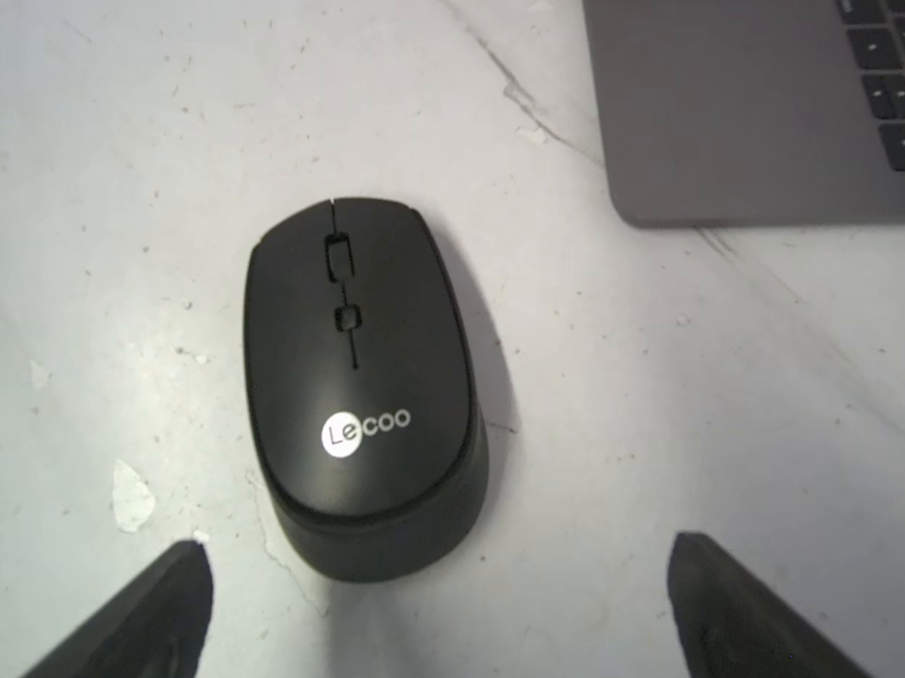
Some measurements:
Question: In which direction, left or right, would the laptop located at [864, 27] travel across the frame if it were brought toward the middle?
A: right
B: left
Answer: B

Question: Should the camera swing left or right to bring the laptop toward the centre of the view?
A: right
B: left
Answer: A

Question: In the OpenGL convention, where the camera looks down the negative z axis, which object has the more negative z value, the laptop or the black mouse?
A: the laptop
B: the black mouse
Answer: A

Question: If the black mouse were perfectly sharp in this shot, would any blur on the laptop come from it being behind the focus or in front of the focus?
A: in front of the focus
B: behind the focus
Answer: B

